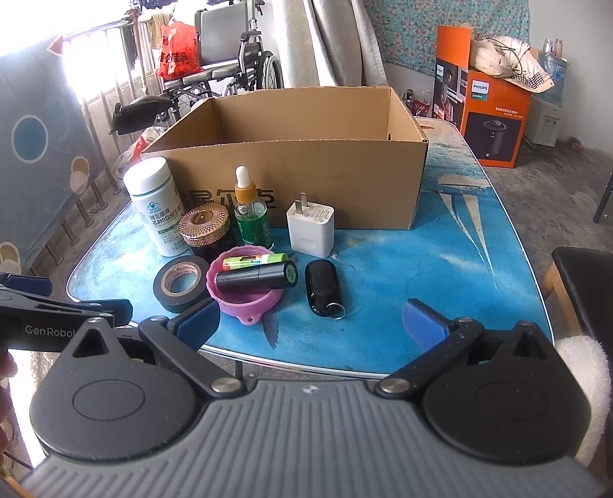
Q1. How far does the spot at (x=464, y=241) lie from the point of view of this shot? A rough figure will do.
A1. 308 mm

Q2. Estimate the true distance between the spot at (x=118, y=44) and the spot at (x=75, y=138). A rough figure will do.
A2. 748 mm

Q3. Is the spot at (x=133, y=192) more remote from the camera than the spot at (x=121, y=143)?
A3. nope

Q4. How far off is the spot at (x=118, y=44) from whoever took this picture? A rough figure will do.
A4. 1204 mm

Q5. So how far away from us is the spot at (x=75, y=138) in this picture? A rough figure will do.
A5. 1028 mm

Q6. What distance is the spot at (x=380, y=283) from the camera at? A rough figure will do.
A6. 274 mm

Q7. Camera distance of the spot at (x=166, y=277)? A rough figure will do.
A7. 274 mm

